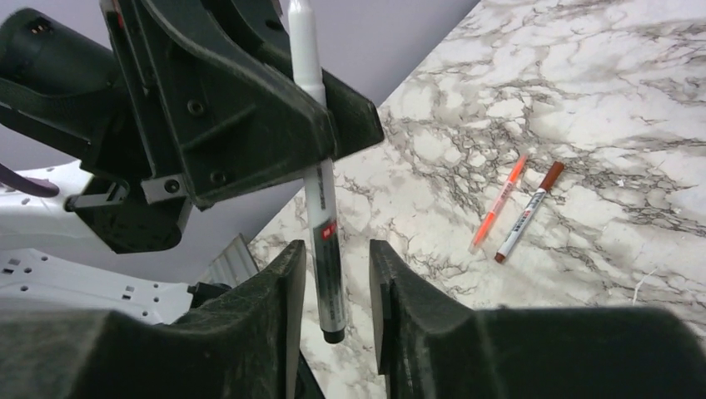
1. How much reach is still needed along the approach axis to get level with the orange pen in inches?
8.2 in
